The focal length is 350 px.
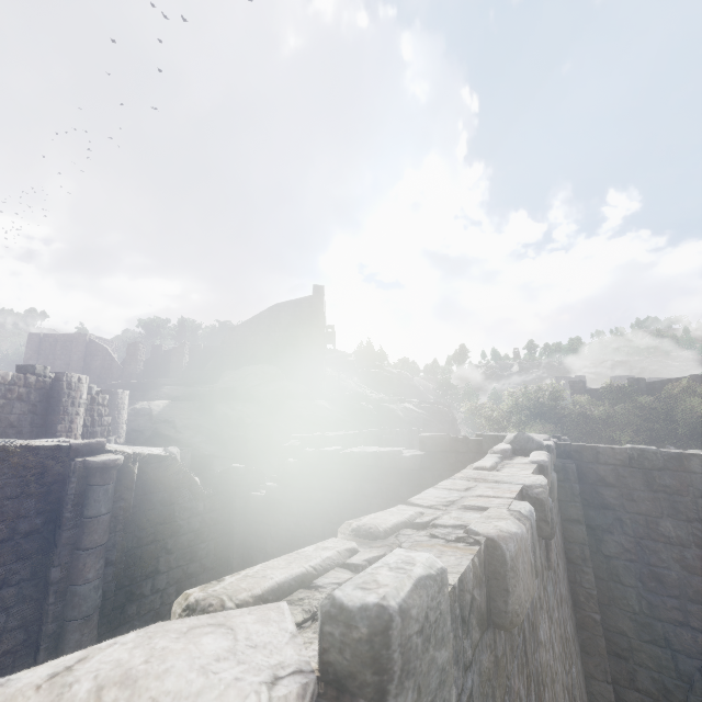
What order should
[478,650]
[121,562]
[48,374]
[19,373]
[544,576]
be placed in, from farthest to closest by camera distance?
1. [48,374]
2. [19,373]
3. [121,562]
4. [544,576]
5. [478,650]

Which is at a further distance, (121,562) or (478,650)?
(121,562)

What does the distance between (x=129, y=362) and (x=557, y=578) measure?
1623 inches

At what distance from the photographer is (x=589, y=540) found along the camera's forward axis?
6684 millimetres

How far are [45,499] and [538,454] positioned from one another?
9.83 metres

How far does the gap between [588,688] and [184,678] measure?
347 inches

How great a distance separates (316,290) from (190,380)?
1648cm

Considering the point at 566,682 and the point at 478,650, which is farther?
the point at 566,682

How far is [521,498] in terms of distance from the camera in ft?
8.73

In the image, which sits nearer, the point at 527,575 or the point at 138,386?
the point at 527,575

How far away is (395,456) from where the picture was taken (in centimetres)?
901

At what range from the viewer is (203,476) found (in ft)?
83.4

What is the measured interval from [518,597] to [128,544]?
10547 millimetres

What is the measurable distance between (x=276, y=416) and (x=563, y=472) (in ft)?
83.5

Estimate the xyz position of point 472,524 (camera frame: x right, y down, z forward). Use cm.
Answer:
(59, 84, 170)

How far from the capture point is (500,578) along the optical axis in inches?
60.8

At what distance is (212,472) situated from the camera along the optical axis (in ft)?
83.3

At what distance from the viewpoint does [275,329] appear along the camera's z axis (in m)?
38.9

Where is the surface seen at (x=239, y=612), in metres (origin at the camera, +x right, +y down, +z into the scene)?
(-0.26, 0.62, 0.83)

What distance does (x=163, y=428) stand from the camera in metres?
27.0

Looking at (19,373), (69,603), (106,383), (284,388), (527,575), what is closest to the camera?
(527,575)

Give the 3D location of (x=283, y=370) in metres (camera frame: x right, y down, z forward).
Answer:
(-7.32, 2.08, 38.06)

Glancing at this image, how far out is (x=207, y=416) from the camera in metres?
29.7
